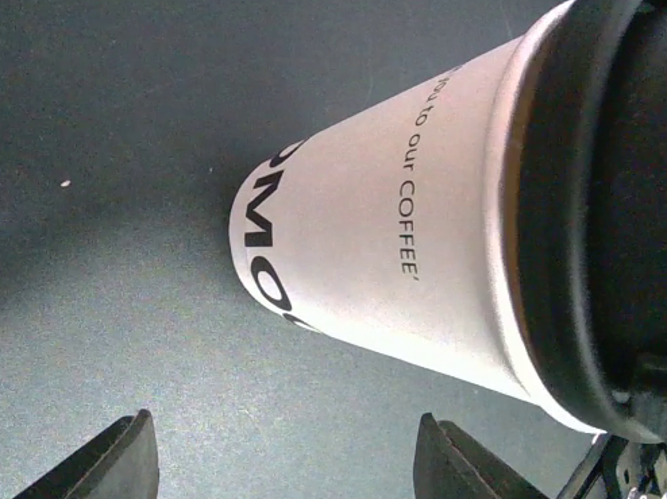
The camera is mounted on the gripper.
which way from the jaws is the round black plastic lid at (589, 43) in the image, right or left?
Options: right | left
right
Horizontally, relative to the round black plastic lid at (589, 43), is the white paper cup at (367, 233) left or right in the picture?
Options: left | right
left
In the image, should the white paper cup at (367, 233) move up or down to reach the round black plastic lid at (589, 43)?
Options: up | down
up
